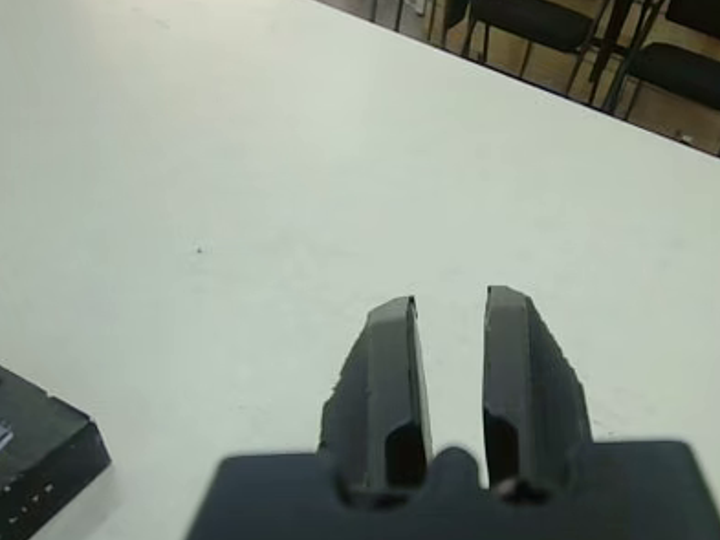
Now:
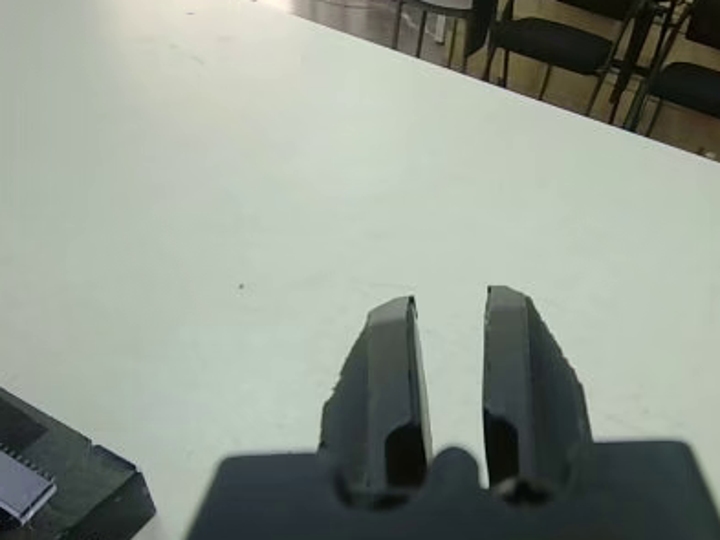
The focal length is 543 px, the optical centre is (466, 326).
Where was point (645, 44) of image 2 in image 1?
[625, 23]
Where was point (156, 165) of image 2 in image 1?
[117, 130]
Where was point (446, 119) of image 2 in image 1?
[414, 92]
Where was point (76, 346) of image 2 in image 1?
[33, 305]
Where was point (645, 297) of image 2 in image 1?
[598, 271]
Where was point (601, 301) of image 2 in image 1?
[555, 273]
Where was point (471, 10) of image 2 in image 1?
out of view
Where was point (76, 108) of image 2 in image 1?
[36, 71]
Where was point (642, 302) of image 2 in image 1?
[594, 276]
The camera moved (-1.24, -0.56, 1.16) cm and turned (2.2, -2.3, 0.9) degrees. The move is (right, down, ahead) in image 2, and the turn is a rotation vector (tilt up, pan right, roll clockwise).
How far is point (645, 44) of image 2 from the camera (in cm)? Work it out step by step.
Same point in image 1: (625, 23)
Lens distortion: small
Corrected for the turn = (625, 23) rotated by (-2.2, 2.3, -0.9) degrees = (641, 44)
Shift in x = 641 − 645 = -4 px, too small to triangulate
Depth ≈ 226.0 cm
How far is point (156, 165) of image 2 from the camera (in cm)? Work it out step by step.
Same point in image 1: (117, 130)
Lens distortion: small
Corrected for the turn = (117, 130) rotated by (-2.2, 2.3, -0.9) degrees = (148, 163)
Shift in x = 148 − 156 = -8 px, too small to triangulate
Depth ≈ 35.0 cm
